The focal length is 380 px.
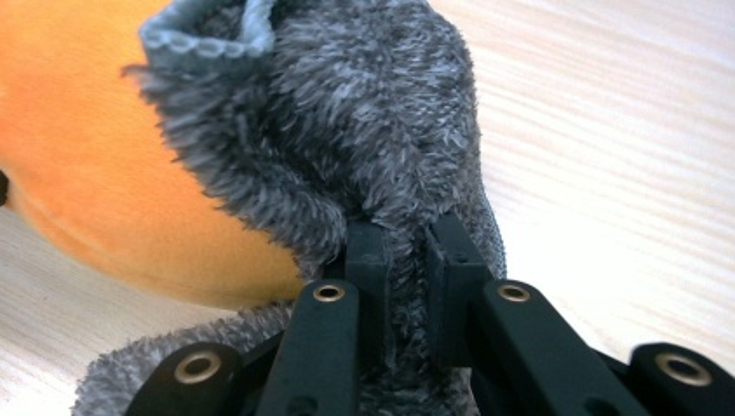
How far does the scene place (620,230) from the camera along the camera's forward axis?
0.191 meters

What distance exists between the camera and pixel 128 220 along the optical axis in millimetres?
82

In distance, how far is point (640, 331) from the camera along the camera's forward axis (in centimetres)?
16.5

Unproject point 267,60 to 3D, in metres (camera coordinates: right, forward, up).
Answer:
(-0.022, 0.081, 0.032)

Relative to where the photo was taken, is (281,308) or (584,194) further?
(584,194)

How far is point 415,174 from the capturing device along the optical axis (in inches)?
3.68

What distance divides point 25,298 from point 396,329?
0.163 m

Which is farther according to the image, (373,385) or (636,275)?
(636,275)

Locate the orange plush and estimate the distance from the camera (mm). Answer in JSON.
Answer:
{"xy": [93, 174], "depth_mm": 92}

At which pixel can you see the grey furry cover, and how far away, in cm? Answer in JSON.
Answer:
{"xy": [382, 148], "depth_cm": 8.8}

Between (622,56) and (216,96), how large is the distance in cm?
29.3

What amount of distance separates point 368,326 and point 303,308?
0.017 m

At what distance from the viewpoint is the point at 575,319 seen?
0.545ft

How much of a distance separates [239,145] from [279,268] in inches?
1.24

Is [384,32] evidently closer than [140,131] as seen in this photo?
No

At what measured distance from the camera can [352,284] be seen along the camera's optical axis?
7.2 cm

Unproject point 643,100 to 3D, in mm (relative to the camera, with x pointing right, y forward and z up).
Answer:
(177, 242, 69)

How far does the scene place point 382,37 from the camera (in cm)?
10.6

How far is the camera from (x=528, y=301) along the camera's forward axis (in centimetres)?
6.8
